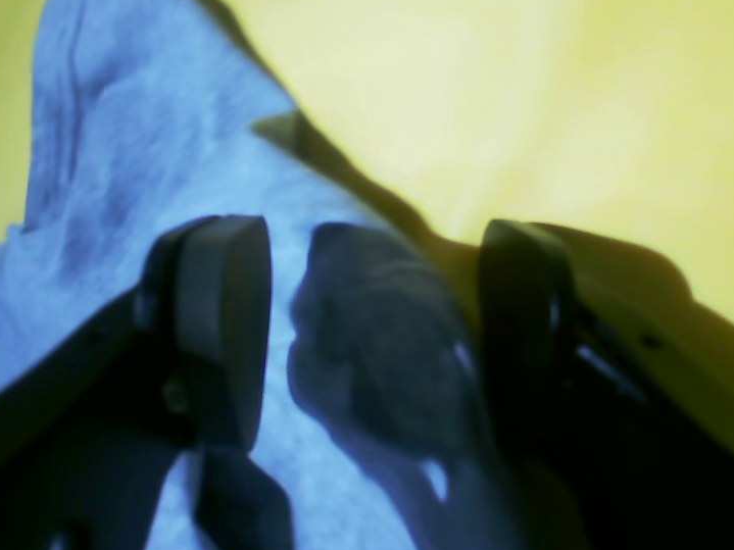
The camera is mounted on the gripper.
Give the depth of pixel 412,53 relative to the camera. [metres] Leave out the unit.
0.137
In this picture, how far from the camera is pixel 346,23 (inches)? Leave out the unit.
6.0
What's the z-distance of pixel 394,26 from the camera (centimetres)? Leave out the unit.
14.1
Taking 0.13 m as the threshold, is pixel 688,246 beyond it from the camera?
no
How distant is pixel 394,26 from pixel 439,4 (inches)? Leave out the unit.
0.5
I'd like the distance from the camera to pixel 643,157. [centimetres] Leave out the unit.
10.3
